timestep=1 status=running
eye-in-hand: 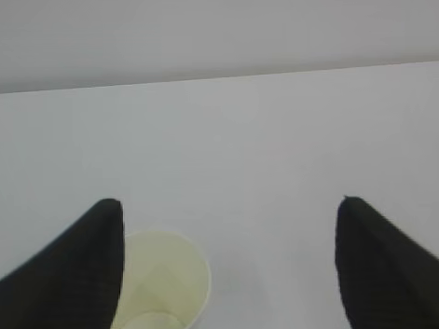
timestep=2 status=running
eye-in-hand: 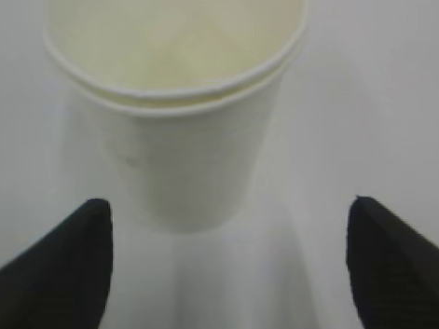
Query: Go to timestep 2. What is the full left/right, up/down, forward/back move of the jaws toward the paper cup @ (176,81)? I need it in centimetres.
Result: left 2.0 centimetres, up 2.0 centimetres and forward 6.8 centimetres
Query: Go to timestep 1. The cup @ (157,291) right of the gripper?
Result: no
